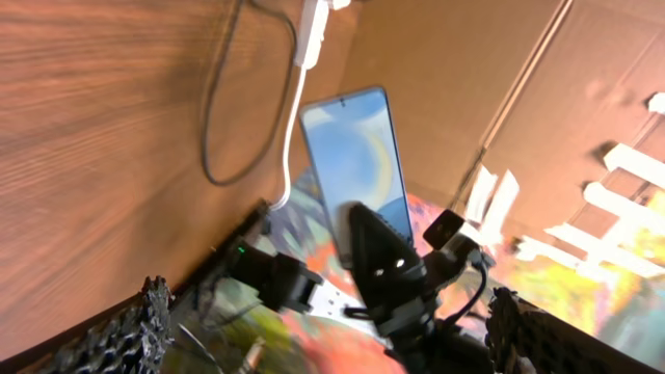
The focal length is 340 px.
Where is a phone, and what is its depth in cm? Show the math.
Pixel: (345, 123)
Endpoints: (321, 188), (400, 168)
Apparent span = √((400 - 321)² + (188 - 168)²) = 81 px
Physical span ≈ 7.3 cm
Depth = focal length · physical span / apparent span = 340 · 7.3 / 81 = 30.6 cm
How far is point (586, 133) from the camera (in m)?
0.861
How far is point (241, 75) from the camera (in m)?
0.416
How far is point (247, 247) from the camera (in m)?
0.573
